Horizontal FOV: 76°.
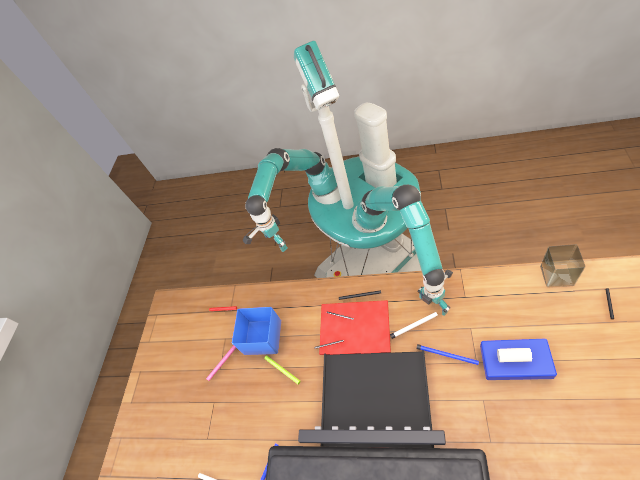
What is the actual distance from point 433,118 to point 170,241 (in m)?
2.183

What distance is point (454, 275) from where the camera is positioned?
66.07 inches

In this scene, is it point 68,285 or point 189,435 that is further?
point 68,285

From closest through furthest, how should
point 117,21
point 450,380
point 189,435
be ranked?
point 450,380, point 189,435, point 117,21

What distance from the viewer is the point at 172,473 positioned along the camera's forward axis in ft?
4.862

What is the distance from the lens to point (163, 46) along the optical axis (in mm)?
2575

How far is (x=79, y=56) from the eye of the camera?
2.657 meters

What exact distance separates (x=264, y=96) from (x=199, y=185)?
1.036 m

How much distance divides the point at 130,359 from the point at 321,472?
6.252 ft

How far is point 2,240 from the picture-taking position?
82.04 inches

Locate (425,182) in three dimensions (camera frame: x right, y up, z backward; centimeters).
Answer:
(76.2, 41.5, -294.2)

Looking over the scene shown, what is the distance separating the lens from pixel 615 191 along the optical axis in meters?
2.566

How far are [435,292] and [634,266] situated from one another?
782mm

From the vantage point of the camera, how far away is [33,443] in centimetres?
215.1

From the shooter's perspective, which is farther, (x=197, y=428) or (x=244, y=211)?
(x=244, y=211)

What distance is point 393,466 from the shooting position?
1170mm

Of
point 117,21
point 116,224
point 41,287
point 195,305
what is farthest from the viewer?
point 116,224

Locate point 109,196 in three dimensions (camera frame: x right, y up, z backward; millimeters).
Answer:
(-1486, 307, -2877)

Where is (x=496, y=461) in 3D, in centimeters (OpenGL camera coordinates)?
(55.8, -70.0, -128.8)

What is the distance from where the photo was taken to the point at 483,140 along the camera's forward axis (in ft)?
9.999

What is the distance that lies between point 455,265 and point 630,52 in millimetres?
1669

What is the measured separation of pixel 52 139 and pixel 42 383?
1.407m

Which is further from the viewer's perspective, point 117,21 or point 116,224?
point 116,224
